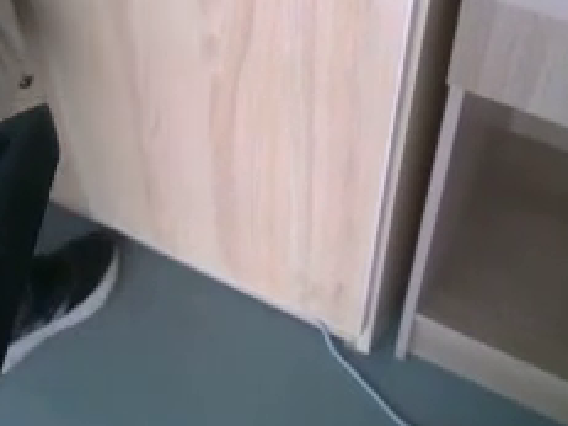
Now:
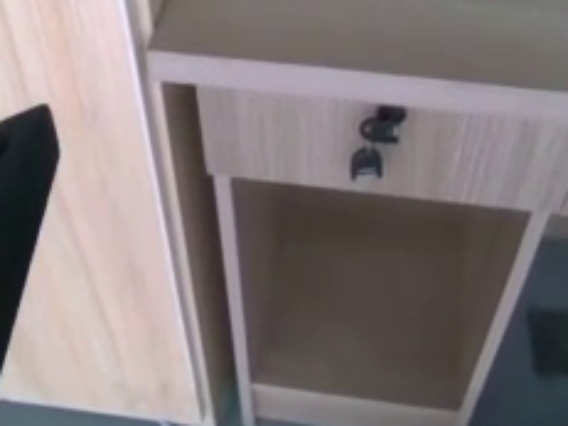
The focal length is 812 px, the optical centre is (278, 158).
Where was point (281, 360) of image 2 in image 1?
[448, 300]
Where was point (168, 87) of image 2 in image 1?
out of view
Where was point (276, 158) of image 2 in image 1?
[515, 79]
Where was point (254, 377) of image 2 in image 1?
[419, 308]
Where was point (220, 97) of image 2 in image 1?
[482, 7]
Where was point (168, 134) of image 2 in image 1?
[423, 34]
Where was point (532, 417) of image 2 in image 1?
out of view
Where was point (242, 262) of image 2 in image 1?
[446, 185]
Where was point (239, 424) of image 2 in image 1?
[391, 352]
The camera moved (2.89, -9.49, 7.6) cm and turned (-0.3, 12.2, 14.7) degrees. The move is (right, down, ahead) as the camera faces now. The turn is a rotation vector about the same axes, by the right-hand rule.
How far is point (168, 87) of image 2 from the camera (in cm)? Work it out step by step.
Match in image 1: out of view, so can't triangulate
Estimated depth ~ 57.4 cm
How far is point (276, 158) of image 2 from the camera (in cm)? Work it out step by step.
Match in image 1: (515, 79)
Lens distortion: small
Without the rotation = (515, 79) rotated by (0.3, -12.2, -14.7) degrees = (311, 44)
Parallax in y = 44 - 158 = -114 px
Pixels from centre = 44 - 158 = -114 px
Depth = (focal length * move down - pixels from centre * move ahead) / parallax = (812 * (-9.49) - (-114) * 7.6) / (-114) = (-7705.88 - (-866.4)) / (-114) = -6839.48 / (-114) = 60.0 cm
